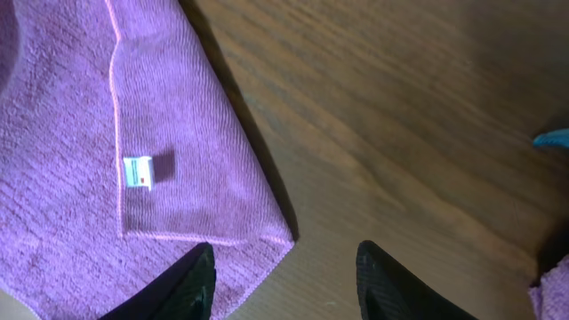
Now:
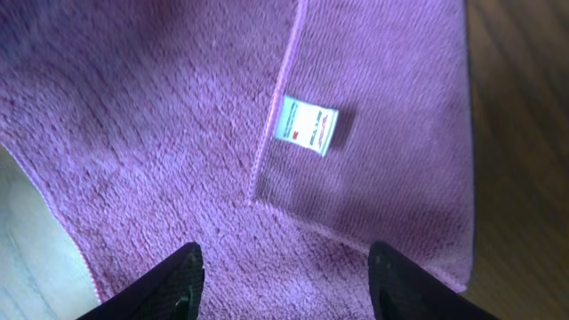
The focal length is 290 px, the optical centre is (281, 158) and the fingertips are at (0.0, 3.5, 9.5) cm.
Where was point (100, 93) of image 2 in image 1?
[13, 196]
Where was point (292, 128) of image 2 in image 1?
[138, 176]
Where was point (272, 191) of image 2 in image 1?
[139, 222]
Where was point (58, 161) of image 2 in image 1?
out of view
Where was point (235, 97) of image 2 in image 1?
[97, 169]
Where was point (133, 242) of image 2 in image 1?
[68, 290]
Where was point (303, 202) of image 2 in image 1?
[164, 222]
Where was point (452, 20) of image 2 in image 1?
[198, 77]
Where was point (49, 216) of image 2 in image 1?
[4, 293]
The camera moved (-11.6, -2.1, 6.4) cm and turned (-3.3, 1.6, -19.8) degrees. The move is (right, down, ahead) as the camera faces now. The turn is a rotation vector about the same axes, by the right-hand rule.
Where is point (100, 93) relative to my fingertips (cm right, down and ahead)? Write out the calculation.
Match in image 1: (13, 196)
Lens distortion: small
With the camera's turn undone = (13, 196) rotated by (3.3, -1.6, 19.8) degrees = (3, 83)
Disparity in x = 3 - 100 = -97 px
Pixels from centre = 3 - 281 = -278 px
Depth = (focal length · move right - pixels from centre · move ahead) / disparity = (290 · (-11.6) - (-278) · 6.4) / (-97) = (-3364 - (-1779.2)) / (-97) = -1584.8 / (-97) = 16.3 cm
Right of the camera = (x - centre x) · depth / focal length = (100 - 281) · 16.3 / 290 = -10.2 cm
Down from the camera = (y - centre y) · depth / focal length = (93 - 158) · 16.3 / 290 = -3.7 cm
From the fingertips = (right, down, depth) - fingertips = (-10.2, -3.7, 16.3) - (0.0, 3.5, 9.5) = (-10.2, -7.2, 6.8) cm
Between the fingers? no
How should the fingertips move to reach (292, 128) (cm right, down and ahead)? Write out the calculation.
Match in image 1: (138, 176)
Lens distortion: small
With the camera's turn undone = (138, 176) rotated by (3.3, -1.6, 19.8) degrees = (133, 108)
Disparity in x = 133 - 292 = -159 px
Pixels from centre = 133 - 281 = -148 px
Depth = (focal length · move right - pixels from centre · move ahead) / disparity = (290 · (-11.6) - (-148) · 6.4) / (-159) = (-3364 - (-947.2)) / (-159) = -2416.8 / (-159) = 15.2 cm
Right of the camera = (x - centre x) · depth / focal length = (292 - 281) · 15.2 / 290 = 0.6 cm
Down from the camera = (y - centre y) · depth / focal length = (128 - 158) · 15.2 / 290 = -1.6 cm
From the fingertips = (right, down, depth) - fingertips = (0.6, -1.6, 15.2) - (0.0, 3.5, 9.5) = (0.6, -5.1, 5.7) cm
Between the fingers? no
